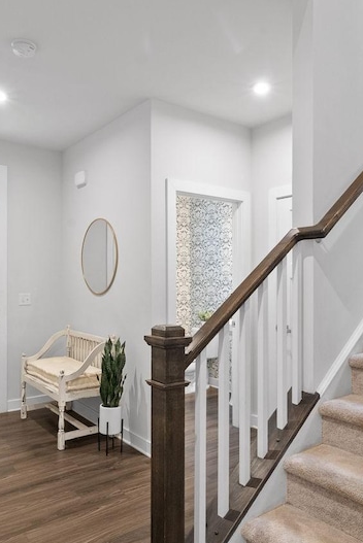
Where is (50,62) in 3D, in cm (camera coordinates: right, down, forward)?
(-89, -141, 305)

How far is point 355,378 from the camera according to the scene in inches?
86.9

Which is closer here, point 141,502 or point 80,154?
point 141,502

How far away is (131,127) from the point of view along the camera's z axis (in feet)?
12.7

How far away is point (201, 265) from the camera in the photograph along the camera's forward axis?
5834mm

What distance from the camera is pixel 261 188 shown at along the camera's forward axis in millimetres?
4291

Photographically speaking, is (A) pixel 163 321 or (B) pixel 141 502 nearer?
(B) pixel 141 502

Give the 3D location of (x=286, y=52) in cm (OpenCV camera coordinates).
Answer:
(67, -141, 292)

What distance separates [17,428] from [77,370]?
1025 mm

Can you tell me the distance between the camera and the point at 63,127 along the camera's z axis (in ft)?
14.0

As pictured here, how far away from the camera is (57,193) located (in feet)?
16.5

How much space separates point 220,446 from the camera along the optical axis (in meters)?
1.75

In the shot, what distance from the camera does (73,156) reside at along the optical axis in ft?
15.8

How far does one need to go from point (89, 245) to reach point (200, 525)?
3.17 metres

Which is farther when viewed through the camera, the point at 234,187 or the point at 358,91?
the point at 234,187

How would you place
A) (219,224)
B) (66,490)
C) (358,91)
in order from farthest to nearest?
(219,224) → (66,490) → (358,91)

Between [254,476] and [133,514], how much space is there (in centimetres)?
108

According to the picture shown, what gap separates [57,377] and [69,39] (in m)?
2.51

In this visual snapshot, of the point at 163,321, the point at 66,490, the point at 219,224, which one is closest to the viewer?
the point at 66,490

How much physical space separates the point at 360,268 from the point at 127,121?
245 centimetres

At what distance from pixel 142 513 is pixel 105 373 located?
121 cm

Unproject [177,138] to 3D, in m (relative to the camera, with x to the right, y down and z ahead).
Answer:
(-0.03, -1.11, 3.77)

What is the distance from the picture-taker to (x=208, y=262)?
19.0 ft
